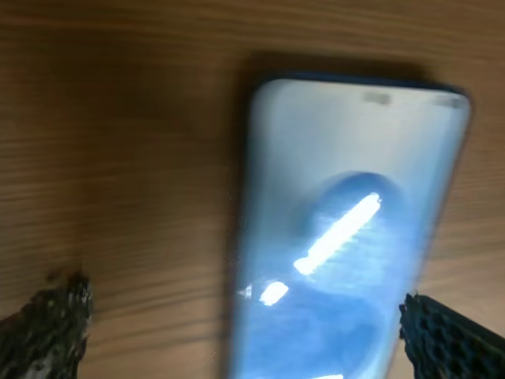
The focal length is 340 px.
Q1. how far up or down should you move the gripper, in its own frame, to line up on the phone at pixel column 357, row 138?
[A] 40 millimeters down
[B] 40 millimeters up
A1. [B] 40 millimeters up

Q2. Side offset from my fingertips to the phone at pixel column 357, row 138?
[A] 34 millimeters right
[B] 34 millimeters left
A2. [A] 34 millimeters right

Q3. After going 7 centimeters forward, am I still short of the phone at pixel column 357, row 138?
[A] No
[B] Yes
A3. [A] No

